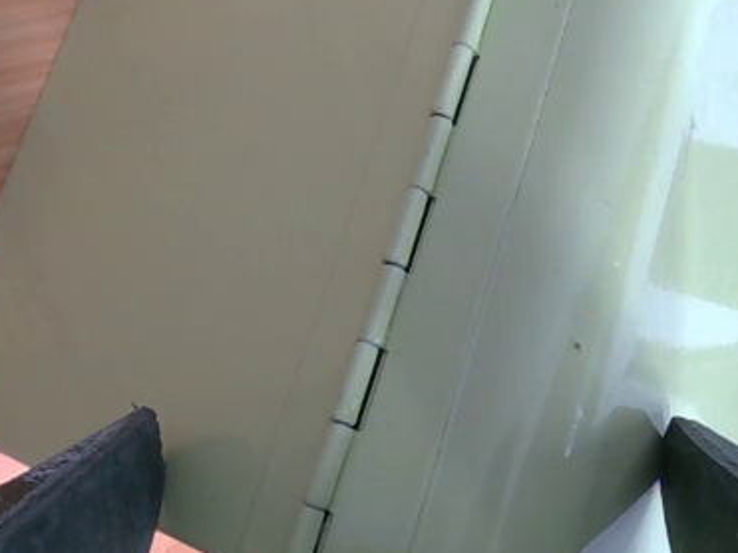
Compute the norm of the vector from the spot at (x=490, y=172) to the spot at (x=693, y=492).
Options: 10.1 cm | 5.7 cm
5.7 cm

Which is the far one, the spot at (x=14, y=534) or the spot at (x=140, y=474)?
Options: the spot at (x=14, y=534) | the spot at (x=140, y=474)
the spot at (x=140, y=474)

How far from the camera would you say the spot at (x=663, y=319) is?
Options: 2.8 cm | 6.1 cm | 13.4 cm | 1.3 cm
13.4 cm

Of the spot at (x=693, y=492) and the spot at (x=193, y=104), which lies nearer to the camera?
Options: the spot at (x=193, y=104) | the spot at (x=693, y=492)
the spot at (x=693, y=492)

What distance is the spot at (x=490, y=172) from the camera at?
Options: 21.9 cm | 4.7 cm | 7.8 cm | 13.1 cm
13.1 cm

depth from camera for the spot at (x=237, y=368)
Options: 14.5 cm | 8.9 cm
14.5 cm

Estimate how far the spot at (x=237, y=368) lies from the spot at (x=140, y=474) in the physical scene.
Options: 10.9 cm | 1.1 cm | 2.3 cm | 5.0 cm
2.3 cm

